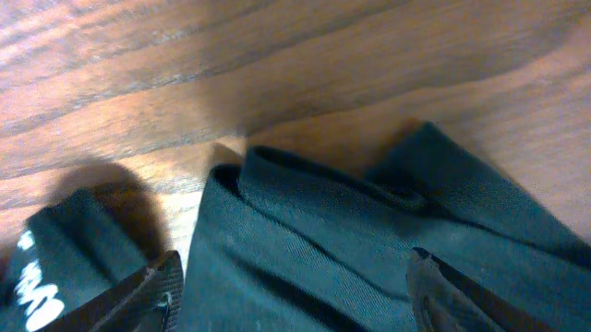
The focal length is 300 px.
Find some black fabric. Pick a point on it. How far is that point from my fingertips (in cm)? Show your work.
Where the fingertips would meet: pixel (292, 274), depth: about 9.5 cm
Black fabric: pixel (308, 231), depth: about 12.6 cm
Forward = object depth - fingertip depth = 12.6 - 9.5 = 3.1 cm
Right of the fingertips: about 0.7 cm
Down from the fingertips: about -0.7 cm
Distance = sqrt(forward^2 + right^2 + down^2) = sqrt(3.1^2 + 0.7^2 + (-0.7)^2) = 3.3 cm
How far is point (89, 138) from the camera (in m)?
0.124
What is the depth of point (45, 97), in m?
0.120
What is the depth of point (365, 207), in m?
0.120
